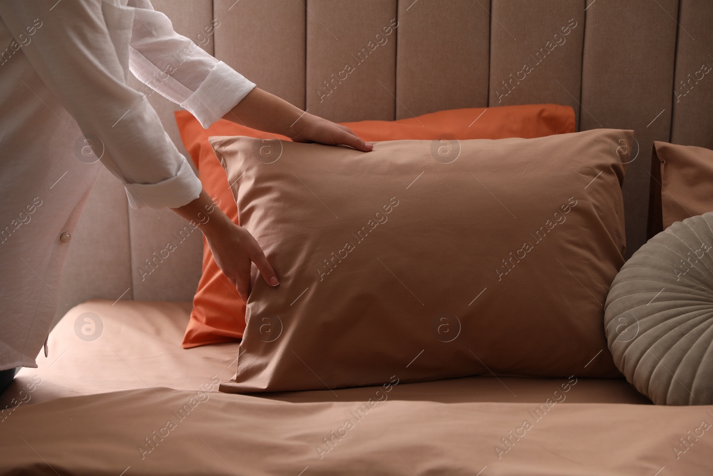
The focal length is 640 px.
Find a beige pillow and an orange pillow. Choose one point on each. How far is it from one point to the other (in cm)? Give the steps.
Beige pillow: at (427, 258), depth: about 97.7 cm
Orange pillow: at (212, 175), depth: about 127.0 cm
Difference across the image: about 42.3 cm
Depth difference = 127.0 - 97.7 = 29.3 cm
Total distance = sqrt(difference across the image^2 + depth difference^2) = sqrt(42.3^2 + 29.3^2) = 51.5 cm
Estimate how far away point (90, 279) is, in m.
1.471
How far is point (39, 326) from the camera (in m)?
1.007
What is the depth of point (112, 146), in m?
0.898
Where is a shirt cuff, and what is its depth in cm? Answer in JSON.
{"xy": [166, 190], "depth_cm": 93.1}
